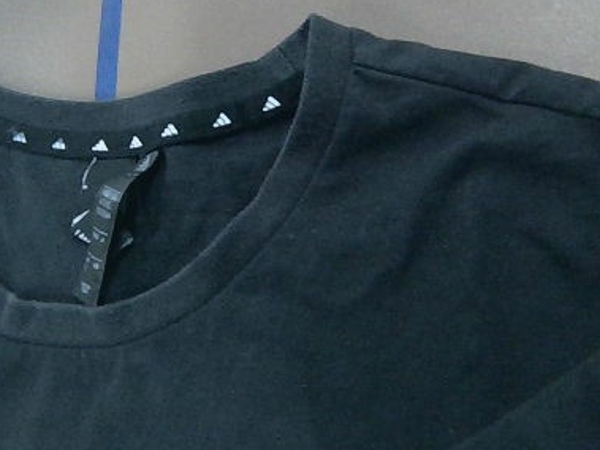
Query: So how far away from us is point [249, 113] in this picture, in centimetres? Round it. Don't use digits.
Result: Twenty-seven centimetres
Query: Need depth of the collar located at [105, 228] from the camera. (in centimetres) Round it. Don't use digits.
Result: Twenty-seven centimetres
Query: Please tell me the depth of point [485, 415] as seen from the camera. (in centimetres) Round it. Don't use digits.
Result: Twenty-three centimetres
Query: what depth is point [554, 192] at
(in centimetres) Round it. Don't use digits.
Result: Twenty-three centimetres
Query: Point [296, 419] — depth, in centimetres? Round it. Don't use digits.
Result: Twenty-four centimetres
